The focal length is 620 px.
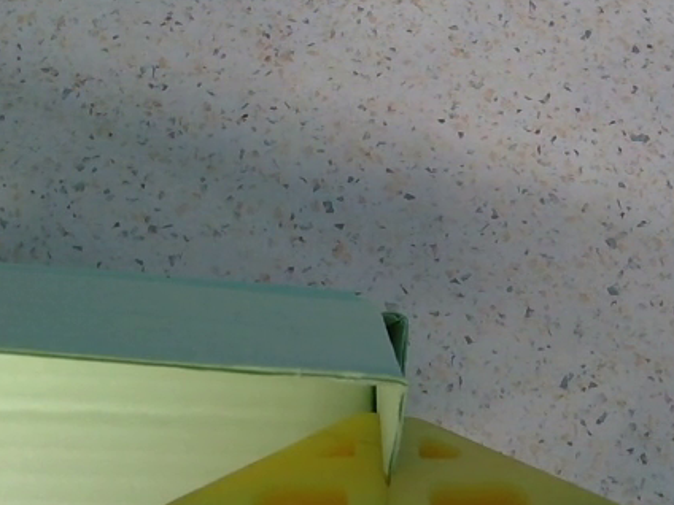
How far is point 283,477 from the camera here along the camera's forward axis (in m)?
0.07

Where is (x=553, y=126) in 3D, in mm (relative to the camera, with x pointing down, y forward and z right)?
(-47, 225, 81)

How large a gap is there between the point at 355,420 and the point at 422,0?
19.2cm

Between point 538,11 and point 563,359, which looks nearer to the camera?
point 563,359

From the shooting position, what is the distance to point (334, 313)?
10.0 centimetres

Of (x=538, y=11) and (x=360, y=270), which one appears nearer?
(x=360, y=270)

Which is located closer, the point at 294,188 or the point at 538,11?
the point at 294,188

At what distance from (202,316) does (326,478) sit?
34 mm

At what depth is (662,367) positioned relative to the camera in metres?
0.20

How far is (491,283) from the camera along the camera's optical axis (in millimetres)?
210

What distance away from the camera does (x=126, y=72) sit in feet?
0.74

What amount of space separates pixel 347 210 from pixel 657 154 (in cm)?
11.9

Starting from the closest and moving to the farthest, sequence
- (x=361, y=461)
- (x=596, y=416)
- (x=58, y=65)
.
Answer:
1. (x=361, y=461)
2. (x=596, y=416)
3. (x=58, y=65)

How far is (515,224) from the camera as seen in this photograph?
215 mm

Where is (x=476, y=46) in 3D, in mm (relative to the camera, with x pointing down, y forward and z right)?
(-79, 232, 53)

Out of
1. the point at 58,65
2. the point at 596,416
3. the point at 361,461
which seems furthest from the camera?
the point at 58,65

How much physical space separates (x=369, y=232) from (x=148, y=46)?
0.11 m

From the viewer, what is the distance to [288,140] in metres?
0.22

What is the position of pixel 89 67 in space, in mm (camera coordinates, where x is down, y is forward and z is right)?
(-66, 224, -88)

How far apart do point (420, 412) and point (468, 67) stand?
12.7 cm

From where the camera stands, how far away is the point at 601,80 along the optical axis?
0.23 meters

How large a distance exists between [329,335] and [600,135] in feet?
0.58

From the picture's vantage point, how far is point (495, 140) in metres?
0.22
